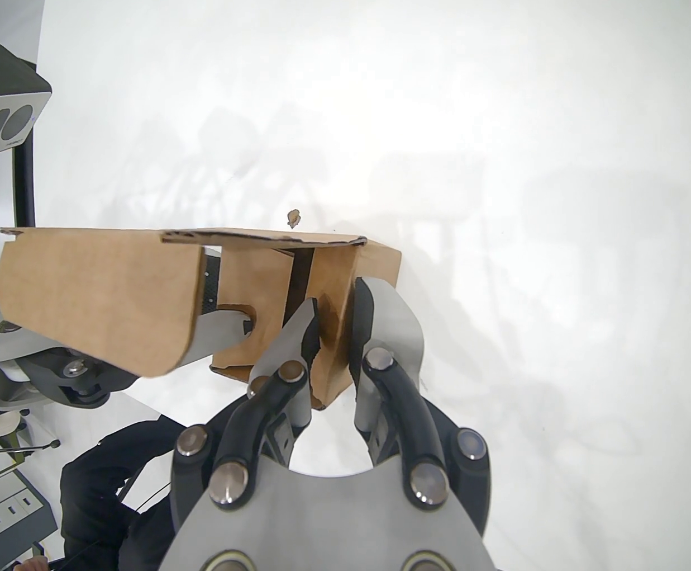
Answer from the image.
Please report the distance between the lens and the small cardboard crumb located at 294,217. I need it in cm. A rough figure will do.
Somewhere near 21cm.
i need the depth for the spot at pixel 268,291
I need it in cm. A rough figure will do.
Maybe 15cm.
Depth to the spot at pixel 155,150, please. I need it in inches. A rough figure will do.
Approximately 10in.
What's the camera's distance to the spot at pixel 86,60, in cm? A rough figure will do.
Roughly 26cm from the viewpoint.
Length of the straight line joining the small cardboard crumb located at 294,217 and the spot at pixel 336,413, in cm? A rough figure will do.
My estimate is 16cm.
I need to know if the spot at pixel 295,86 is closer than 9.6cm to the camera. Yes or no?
no
